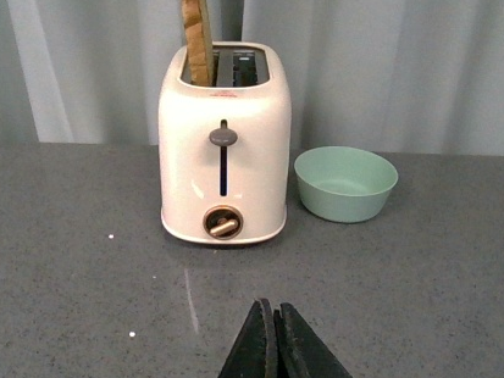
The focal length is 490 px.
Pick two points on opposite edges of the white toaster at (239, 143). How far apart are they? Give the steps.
Real size: about 12.1 cm
Edge pixels: (159, 143), (288, 143)
Apparent size = 288 - 159 = 129 px
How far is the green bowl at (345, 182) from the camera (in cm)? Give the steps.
Real size: about 11.3 cm
Edge pixels: (299, 184), (394, 184)
Apparent size = 394 - 299 = 95 px
Depth = focal length * real size / apparent size = 490 * 11.3 / 95 = 58.3 cm
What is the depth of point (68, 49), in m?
0.648
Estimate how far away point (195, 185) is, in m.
0.459
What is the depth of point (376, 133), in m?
0.696
